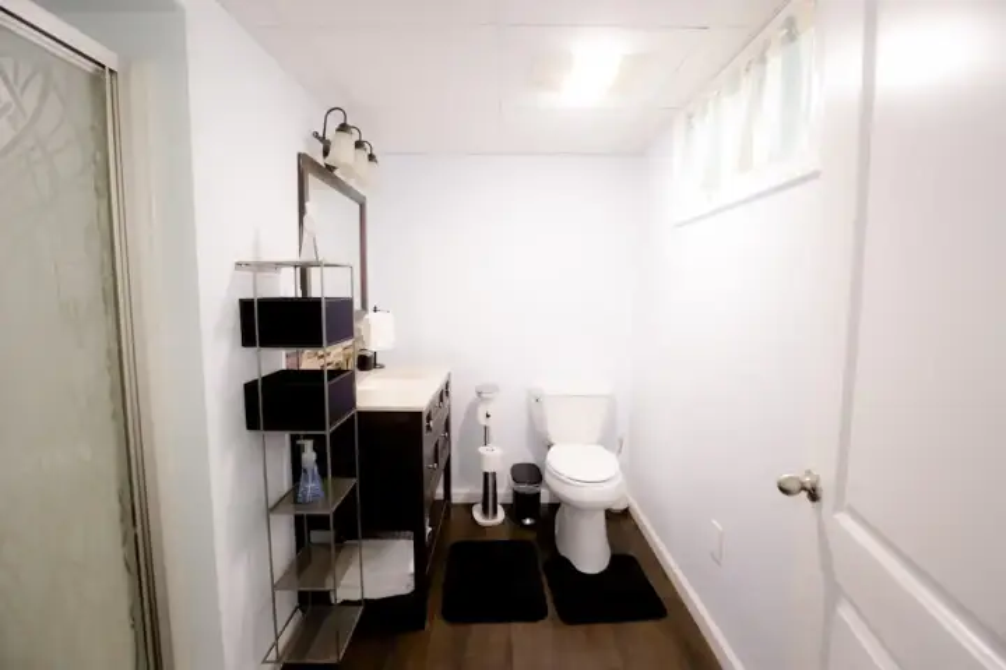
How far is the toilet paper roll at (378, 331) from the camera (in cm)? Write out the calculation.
Endpoints: (378, 310), (378, 351)
Actual size ≈ 20.5 cm
Size in the image = 351 - 310 = 41 px
Focal length ≈ 500 px
Depth = focal length · actual size / size in the image = 500 · 20.5 / 41 = 250.0 cm
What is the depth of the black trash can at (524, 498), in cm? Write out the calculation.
Endpoints: (526, 462), (526, 526)
Actual size ≈ 36.2 cm
Size in the image = 526 - 462 = 64 px
Depth = focal length · actual size / size in the image = 500 · 36.2 / 64 = 282.8 cm
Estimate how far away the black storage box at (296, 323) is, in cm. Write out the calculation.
Endpoints: (240, 322), (354, 322)
Actual size ≈ 33.4 cm
Size in the image = 354 - 240 = 114 px
Depth = focal length · actual size / size in the image = 500 · 33.4 / 114 = 146.5 cm
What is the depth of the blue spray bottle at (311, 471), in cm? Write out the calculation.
Endpoints: (310, 439), (310, 503)
Actual size ≈ 21.2 cm
Size in the image = 503 - 439 = 64 px
Depth = focal length · actual size / size in the image = 500 · 21.2 / 64 = 165.6 cm
